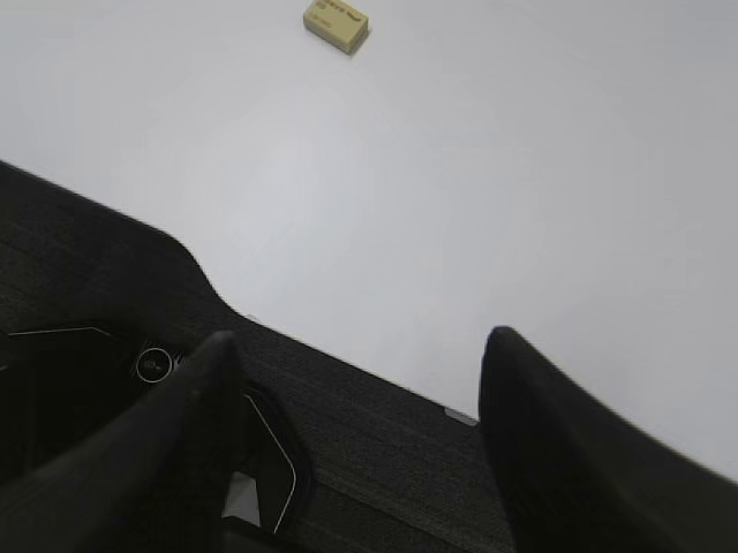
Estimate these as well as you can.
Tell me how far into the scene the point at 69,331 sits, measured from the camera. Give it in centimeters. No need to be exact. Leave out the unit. 87
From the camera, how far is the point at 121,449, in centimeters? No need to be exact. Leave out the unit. 8
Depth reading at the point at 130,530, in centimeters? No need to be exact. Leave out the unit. 7
